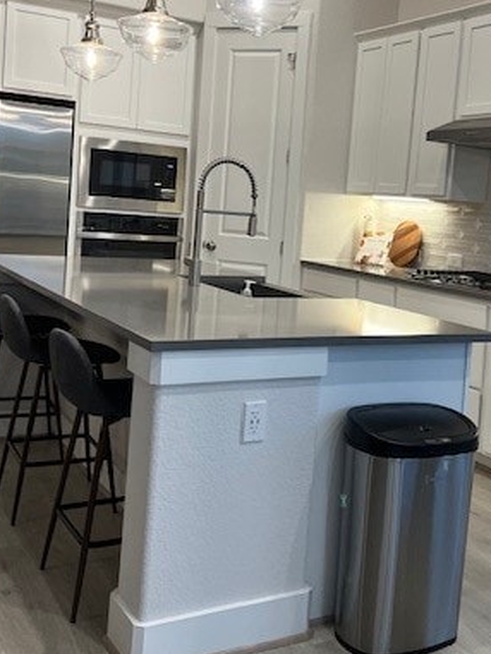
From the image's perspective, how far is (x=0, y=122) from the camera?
506 centimetres

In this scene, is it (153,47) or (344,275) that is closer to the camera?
(153,47)

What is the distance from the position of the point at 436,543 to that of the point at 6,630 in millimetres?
1257

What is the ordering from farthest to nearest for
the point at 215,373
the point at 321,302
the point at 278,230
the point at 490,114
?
the point at 278,230, the point at 490,114, the point at 321,302, the point at 215,373

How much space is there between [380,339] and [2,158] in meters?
3.47

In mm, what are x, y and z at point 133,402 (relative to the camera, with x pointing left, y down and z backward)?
(309, 205, -2336)

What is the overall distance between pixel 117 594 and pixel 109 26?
4094 mm

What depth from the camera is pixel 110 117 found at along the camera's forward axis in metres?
5.51

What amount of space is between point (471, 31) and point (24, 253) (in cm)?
304

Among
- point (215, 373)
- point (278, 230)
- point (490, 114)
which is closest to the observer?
point (215, 373)

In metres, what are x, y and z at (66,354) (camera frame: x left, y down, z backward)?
(0.54, 0.08, -2.55)

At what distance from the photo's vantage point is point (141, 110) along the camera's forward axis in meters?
5.61

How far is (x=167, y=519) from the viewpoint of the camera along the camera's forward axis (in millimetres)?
2269

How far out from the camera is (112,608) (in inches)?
95.4

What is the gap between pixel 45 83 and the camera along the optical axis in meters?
5.25

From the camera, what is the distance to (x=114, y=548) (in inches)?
121

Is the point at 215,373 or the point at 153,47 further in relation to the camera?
the point at 153,47

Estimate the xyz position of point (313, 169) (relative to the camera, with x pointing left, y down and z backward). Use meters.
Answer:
(-0.44, -1.04, -5.29)

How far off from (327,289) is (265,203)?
758mm

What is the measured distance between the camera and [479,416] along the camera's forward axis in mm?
4066

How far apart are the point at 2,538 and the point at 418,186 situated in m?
3.05

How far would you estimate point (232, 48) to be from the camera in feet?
18.0

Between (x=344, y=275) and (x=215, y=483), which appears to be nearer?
(x=215, y=483)
